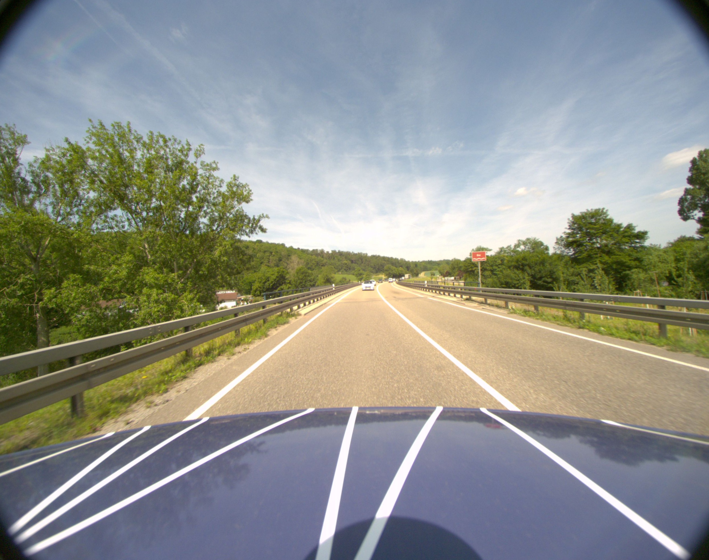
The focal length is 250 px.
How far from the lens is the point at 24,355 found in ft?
91.9

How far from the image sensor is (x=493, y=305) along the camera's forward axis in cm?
1347

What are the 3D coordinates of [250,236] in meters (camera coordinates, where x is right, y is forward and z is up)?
(-11.70, 27.76, 5.12)

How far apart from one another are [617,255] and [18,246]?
74405 mm

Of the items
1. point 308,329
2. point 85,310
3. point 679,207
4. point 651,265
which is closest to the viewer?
point 308,329

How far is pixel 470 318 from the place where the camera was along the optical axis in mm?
9998

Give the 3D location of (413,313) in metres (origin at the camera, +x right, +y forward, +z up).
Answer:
(2.76, 11.99, -1.47)

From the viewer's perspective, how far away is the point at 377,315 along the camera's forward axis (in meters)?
11.3

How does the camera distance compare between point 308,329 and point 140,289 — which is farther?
point 140,289

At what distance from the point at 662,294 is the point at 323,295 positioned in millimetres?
51687

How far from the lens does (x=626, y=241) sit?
137 ft

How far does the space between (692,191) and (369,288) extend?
80.3 meters

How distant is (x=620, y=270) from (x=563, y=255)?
908cm

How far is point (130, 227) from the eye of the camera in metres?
22.6

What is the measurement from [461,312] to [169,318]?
82.1 feet

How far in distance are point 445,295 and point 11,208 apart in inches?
1481

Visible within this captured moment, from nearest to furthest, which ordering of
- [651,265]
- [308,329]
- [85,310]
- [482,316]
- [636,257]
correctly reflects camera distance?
[308,329] → [482,316] → [85,310] → [651,265] → [636,257]

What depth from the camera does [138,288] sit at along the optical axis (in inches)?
948

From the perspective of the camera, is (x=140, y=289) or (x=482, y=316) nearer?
(x=482, y=316)

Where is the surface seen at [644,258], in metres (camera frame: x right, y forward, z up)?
(47.75, 41.22, 3.96)

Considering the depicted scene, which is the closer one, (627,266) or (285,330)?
(285,330)

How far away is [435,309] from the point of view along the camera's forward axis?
43.3ft

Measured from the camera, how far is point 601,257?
44.3 metres
